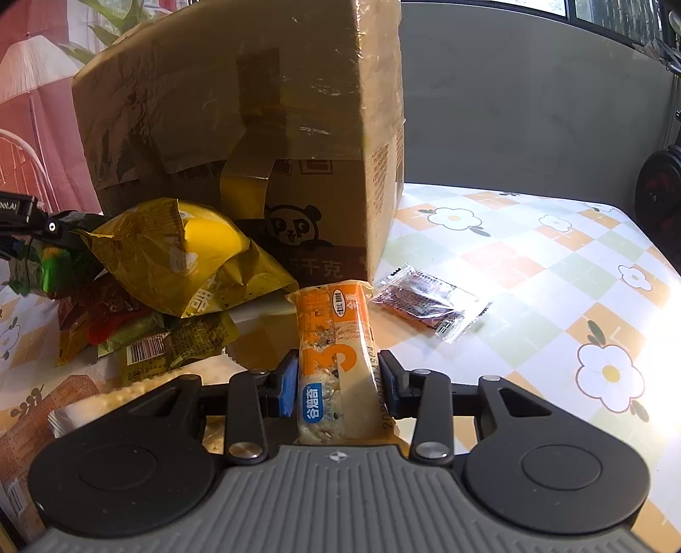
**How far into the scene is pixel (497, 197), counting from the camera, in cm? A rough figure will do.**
36

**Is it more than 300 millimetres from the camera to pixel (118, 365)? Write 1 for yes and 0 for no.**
0

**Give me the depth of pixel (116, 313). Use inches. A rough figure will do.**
7

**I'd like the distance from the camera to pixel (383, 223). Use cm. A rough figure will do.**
25

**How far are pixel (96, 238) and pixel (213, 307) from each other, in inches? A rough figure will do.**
4

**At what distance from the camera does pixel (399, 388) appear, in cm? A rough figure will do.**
10

